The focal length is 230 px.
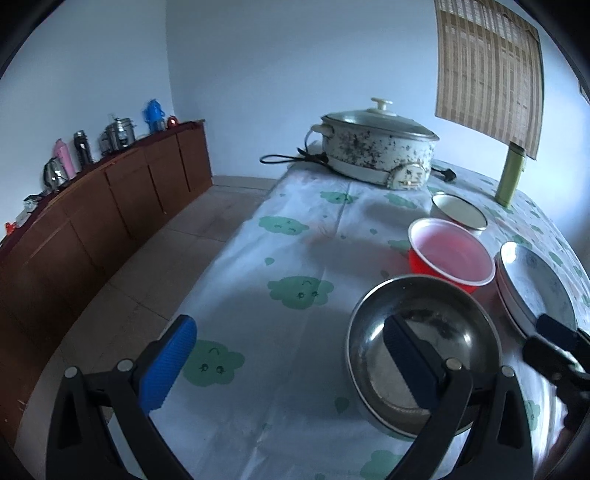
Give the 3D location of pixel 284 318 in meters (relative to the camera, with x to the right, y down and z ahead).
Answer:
(-0.003, 0.062, 0.206)

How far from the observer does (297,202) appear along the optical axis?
1.212ft

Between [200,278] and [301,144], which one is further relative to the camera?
[301,144]

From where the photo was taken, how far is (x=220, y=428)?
12.6cm

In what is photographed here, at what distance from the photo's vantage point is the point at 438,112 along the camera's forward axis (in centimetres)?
124.3

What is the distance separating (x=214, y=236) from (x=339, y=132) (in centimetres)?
145.8

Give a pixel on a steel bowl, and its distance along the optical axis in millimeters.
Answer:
[461, 332], 137 millimeters

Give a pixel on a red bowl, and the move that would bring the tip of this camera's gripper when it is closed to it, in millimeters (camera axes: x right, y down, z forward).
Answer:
(450, 251), offset (210, -36, 107)

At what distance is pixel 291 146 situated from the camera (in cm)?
189.6

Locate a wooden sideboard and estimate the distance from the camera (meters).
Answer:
(111, 207), 1.245 meters

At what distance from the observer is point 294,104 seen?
1623 mm

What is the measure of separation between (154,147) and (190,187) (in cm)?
63.8

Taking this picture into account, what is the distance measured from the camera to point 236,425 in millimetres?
129

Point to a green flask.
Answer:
(511,177)

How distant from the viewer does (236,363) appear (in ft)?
0.56

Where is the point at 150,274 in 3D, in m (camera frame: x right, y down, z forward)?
(-0.980, 0.155, 1.382)

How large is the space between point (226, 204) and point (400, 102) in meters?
1.78

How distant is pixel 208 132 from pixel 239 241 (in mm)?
2271

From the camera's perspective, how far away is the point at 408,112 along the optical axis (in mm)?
1346

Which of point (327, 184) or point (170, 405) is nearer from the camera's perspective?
point (170, 405)

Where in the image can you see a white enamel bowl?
(459, 214)

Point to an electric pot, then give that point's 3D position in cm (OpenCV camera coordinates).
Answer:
(376, 148), at (16.5, -19.5, 36.7)

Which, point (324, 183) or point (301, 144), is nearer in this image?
point (324, 183)
